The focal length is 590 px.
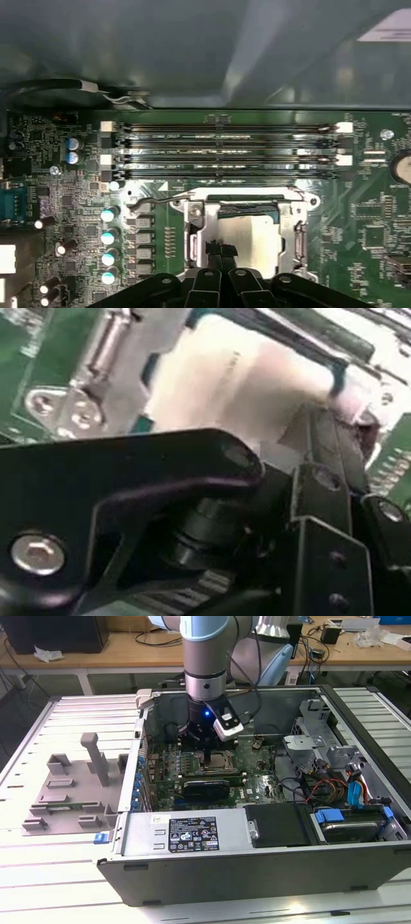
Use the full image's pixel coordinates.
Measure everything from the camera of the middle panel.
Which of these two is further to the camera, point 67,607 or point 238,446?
point 238,446

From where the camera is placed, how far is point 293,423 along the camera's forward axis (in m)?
0.163

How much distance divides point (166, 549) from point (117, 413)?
0.069 m

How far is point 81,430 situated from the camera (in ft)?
0.577

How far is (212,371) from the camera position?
0.159m

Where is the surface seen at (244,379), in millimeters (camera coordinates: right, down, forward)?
(11, -22, 160)

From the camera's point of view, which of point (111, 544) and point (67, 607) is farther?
point (111, 544)

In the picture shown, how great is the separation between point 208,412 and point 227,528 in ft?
0.198

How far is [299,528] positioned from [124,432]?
0.086 m

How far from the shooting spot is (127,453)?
0.101 meters

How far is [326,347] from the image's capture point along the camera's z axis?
15.6 centimetres

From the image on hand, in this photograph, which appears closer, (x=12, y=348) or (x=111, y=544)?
(x=111, y=544)

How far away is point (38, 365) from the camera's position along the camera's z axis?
0.173 m

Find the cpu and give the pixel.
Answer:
(236, 377)

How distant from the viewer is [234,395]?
163 mm

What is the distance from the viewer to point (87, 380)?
0.167 m

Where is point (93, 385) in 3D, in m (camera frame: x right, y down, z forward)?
(-0.030, -0.021, 0.168)
